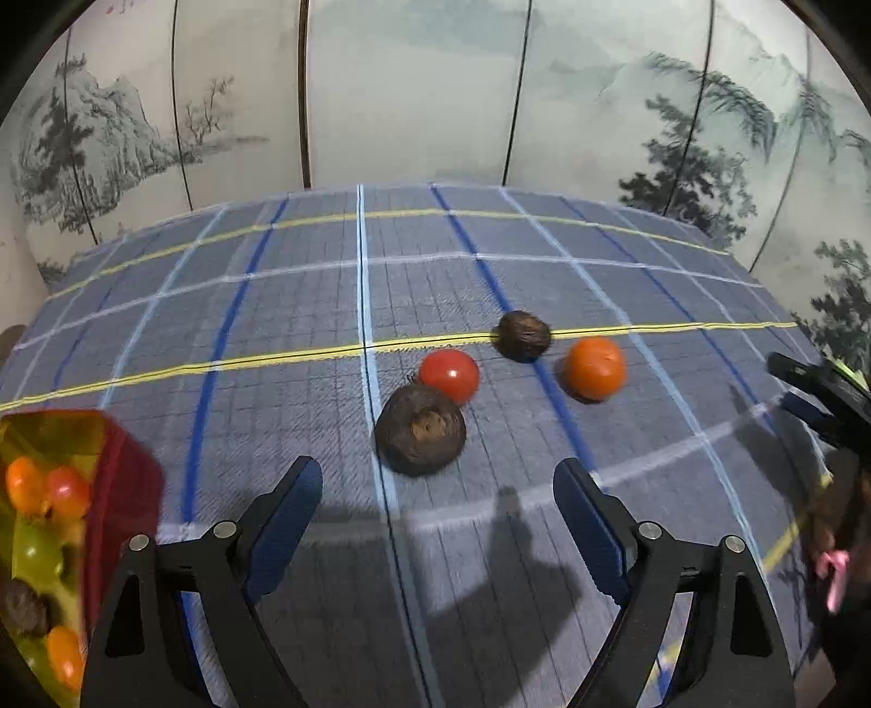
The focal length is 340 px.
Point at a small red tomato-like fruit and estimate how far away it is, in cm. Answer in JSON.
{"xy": [446, 370], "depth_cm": 16.8}
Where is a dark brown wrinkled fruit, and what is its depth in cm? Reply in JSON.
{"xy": [422, 426], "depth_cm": 14.3}
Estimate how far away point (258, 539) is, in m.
0.065
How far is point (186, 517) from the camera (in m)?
0.121
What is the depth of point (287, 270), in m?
0.266
